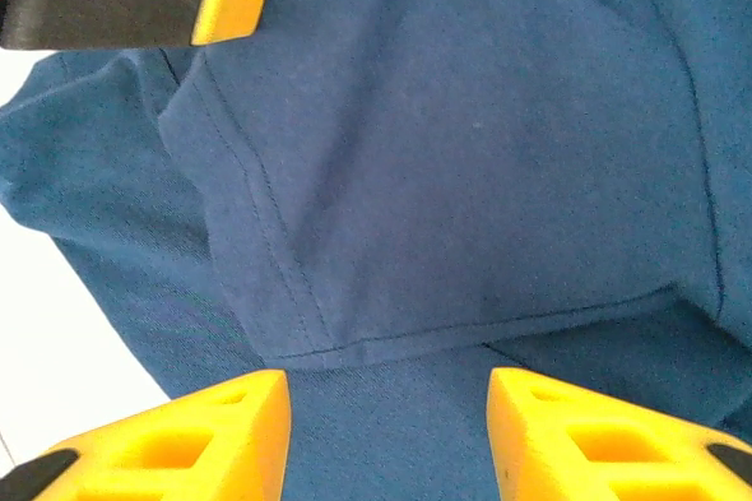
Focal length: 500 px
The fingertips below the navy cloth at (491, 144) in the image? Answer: yes
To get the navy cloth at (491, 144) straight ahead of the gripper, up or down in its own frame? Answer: up
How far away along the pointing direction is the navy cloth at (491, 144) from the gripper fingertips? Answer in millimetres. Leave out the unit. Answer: 80
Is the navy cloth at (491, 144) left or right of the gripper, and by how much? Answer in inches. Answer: right by 1.3
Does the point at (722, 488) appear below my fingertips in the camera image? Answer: yes
